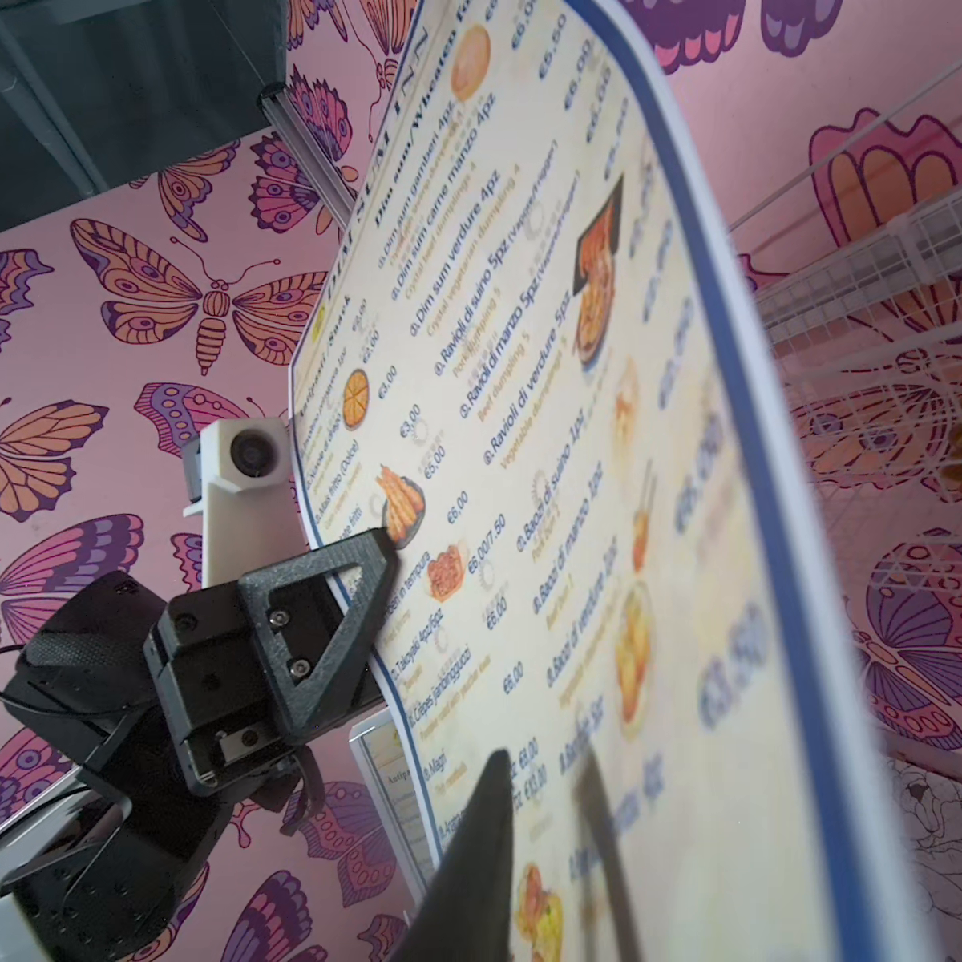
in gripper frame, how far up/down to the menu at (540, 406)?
up 4.4 cm
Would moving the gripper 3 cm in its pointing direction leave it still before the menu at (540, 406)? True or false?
true
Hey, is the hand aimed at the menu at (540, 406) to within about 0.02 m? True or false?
false
